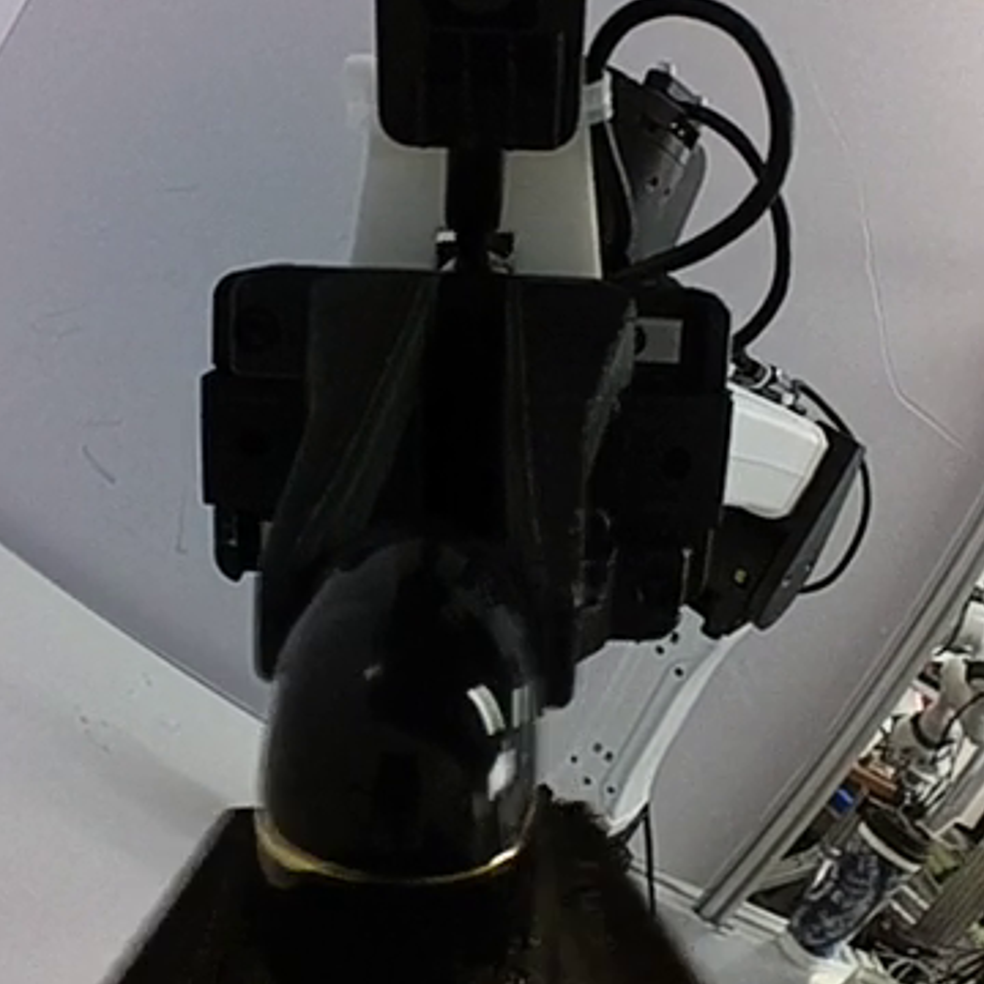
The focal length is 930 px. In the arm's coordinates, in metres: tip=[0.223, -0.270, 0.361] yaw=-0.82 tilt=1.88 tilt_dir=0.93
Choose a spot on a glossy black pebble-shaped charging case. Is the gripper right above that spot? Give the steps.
Glossy black pebble-shaped charging case: pixel (392, 728)
Going straight down, the gripper lands at: (403, 850)
Offset right in the image ~ -0.014 m
Offset up in the image ~ -0.022 m (as if seen from straight overhead; perspective puts the point's pixel above the landing spot)
Image right, in the arm's axes = (cos(yaw), sin(yaw)) = (cos(-0.82), sin(-0.82)) = (0.682, -0.731)
Image up, in the arm's axes = (-sin(yaw), cos(yaw)) = (0.731, 0.682)
Move = offset right * image right + offset up * image up = -0.014 * (0.682, -0.731) + (-0.022) * (0.731, 0.682) = (-0.026, -0.005) m
Target = tip + move = (0.223, -0.270) + (-0.026, -0.005) = (0.197, -0.275) m
Distance to move = sqrt((-0.026)**2 + (-0.005)**2) = 0.026 m
Lined up (within 0.02 m)? 0.026 >= 0.02, so no
